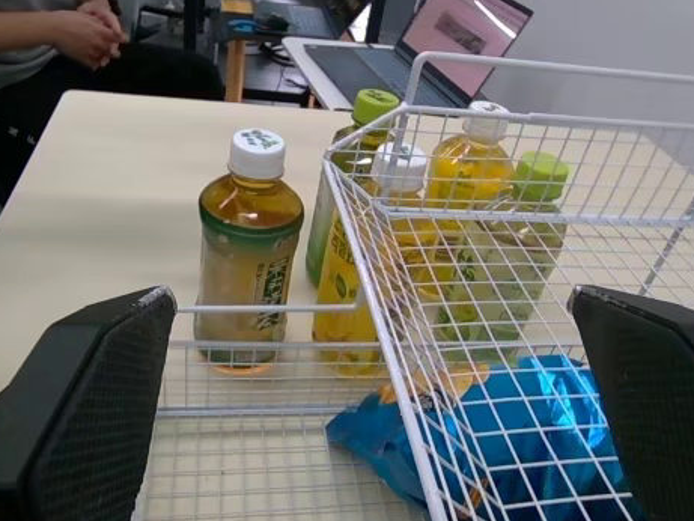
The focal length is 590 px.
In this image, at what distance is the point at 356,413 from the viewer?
1.028 ft

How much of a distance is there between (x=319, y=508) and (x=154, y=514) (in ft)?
0.27

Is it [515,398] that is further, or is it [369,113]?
[369,113]

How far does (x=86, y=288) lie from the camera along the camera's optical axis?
16.31 inches

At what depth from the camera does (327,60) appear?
118.6 cm

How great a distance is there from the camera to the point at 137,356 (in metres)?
0.08

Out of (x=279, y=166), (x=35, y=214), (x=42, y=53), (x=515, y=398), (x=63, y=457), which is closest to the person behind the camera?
(x=63, y=457)

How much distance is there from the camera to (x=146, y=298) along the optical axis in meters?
0.09

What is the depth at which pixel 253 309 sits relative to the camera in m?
0.32

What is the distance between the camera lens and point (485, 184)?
38.3 cm

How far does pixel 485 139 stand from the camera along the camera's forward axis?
0.39 meters

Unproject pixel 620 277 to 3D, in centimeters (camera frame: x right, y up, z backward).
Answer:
(22.1, -1.4, -48.0)

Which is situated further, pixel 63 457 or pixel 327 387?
pixel 327 387

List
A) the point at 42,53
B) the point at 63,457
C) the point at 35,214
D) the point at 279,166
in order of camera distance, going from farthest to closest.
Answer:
the point at 42,53, the point at 35,214, the point at 279,166, the point at 63,457

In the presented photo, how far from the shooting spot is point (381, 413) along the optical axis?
281mm

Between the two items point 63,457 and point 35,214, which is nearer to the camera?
point 63,457

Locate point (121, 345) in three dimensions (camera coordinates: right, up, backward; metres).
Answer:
(-0.029, -0.011, -0.075)

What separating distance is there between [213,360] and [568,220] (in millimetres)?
225

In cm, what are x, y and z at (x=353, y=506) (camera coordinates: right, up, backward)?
(0.3, -12.8, -31.0)

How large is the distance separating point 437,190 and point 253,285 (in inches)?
5.97

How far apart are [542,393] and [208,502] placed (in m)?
0.17

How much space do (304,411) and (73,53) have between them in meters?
0.89
